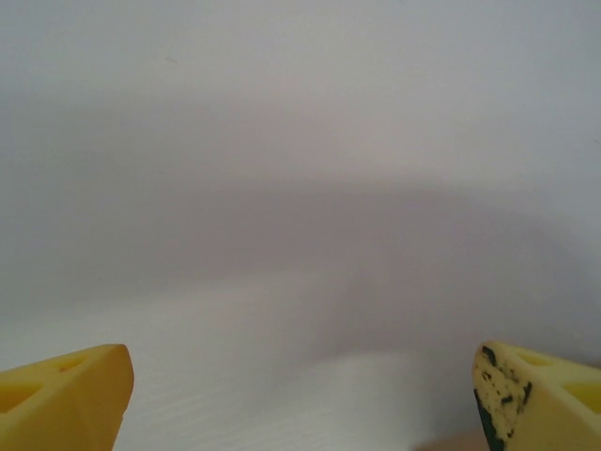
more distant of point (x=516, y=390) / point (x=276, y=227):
point (x=276, y=227)
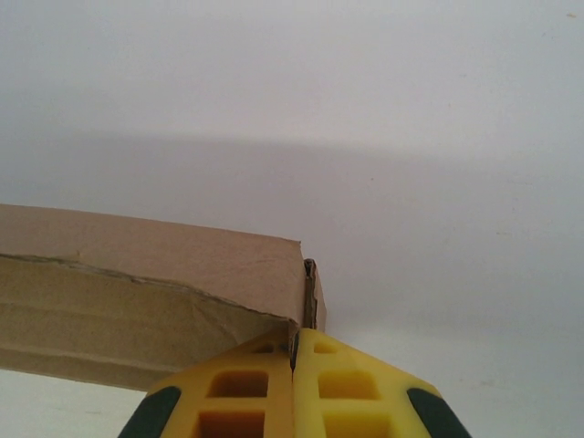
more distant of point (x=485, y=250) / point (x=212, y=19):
point (x=212, y=19)
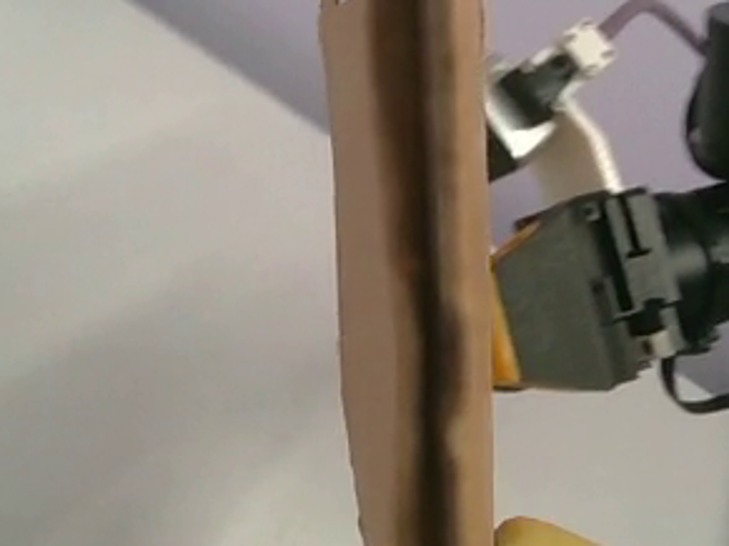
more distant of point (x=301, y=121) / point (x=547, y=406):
point (x=301, y=121)
